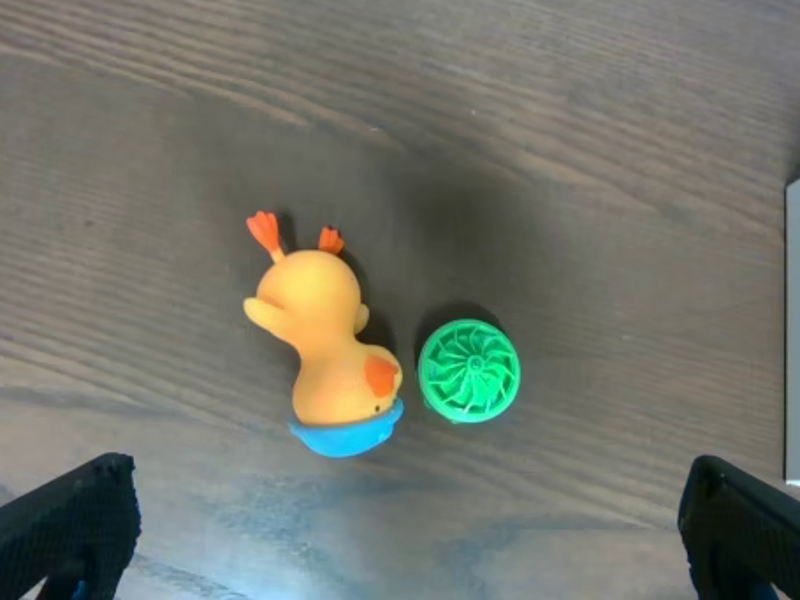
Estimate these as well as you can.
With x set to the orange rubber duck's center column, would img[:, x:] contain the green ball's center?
yes
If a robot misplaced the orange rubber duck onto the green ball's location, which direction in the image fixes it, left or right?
left
